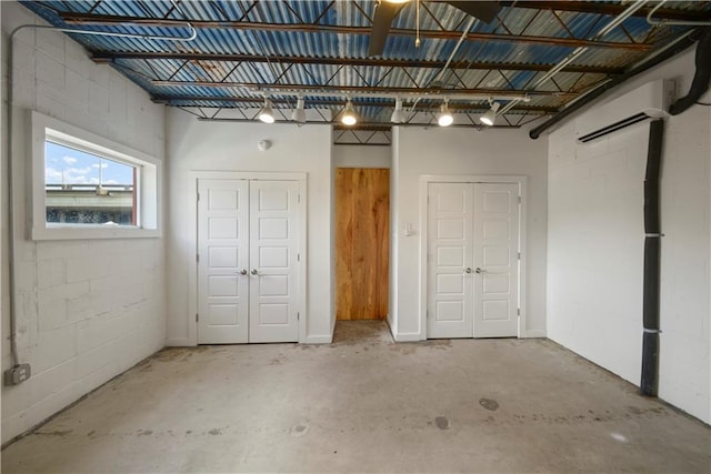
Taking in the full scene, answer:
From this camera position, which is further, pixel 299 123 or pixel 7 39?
pixel 299 123

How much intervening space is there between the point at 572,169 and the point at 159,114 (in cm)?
553

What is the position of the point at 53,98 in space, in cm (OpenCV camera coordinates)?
(-256, -118, 224)

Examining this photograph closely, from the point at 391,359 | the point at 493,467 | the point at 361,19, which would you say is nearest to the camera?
the point at 493,467

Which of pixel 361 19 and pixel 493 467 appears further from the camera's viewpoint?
pixel 361 19

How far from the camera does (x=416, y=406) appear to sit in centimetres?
234

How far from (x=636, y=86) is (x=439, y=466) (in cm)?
401

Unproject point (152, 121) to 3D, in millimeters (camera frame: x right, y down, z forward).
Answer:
(-2607, -1485, 3385)

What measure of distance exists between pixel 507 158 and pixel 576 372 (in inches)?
112

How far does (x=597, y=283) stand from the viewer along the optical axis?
3.12 meters

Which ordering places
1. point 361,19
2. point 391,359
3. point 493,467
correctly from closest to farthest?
point 493,467
point 361,19
point 391,359

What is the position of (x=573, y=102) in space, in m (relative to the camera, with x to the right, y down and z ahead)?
(2.75, -1.69, 3.32)

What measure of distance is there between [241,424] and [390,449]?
3.90ft

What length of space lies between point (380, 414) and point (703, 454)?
2271 millimetres

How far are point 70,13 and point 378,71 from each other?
8.66 feet

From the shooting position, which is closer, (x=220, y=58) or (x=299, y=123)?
(x=220, y=58)

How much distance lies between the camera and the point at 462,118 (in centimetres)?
384

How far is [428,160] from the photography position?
12.6ft

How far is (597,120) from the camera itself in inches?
121

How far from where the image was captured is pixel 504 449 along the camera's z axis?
6.18 ft

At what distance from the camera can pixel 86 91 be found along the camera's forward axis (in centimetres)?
252

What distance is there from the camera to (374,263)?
15.6ft

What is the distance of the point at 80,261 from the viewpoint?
246 centimetres
